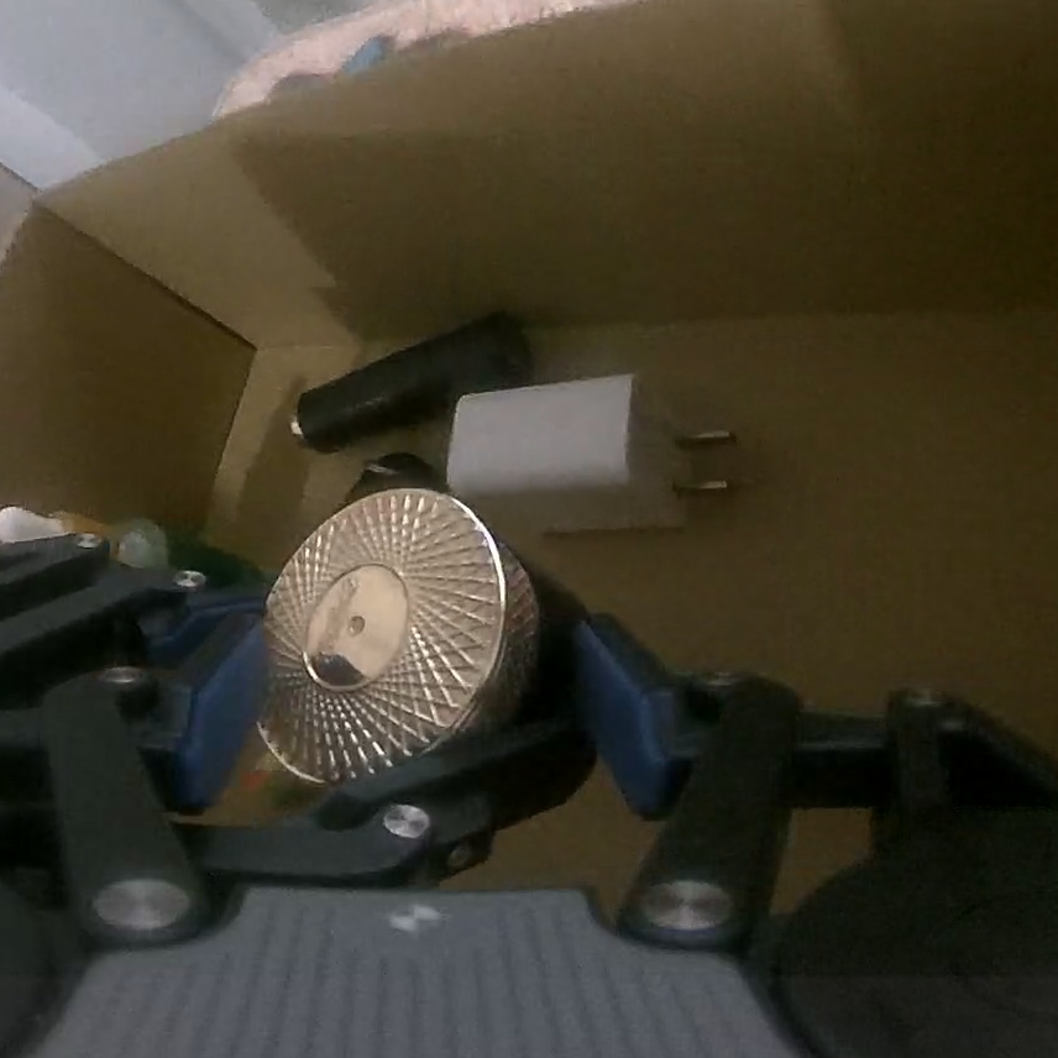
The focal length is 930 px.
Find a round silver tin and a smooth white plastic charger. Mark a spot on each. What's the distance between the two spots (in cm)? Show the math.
Round silver tin: at (401, 637), depth ~ 12.6 cm
Smooth white plastic charger: at (554, 459), depth ~ 21.3 cm
Gap across the image ~ 4.1 cm
Depth gap = 21.3 - 12.6 = 8.7 cm
Straight-line distance = sqrt(gap across the image**2 + depth gap**2) = sqrt(4.1**2 + 8.7**2) = 9.6 cm
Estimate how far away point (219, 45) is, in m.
1.309
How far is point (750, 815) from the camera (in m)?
0.069
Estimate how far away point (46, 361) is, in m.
0.296
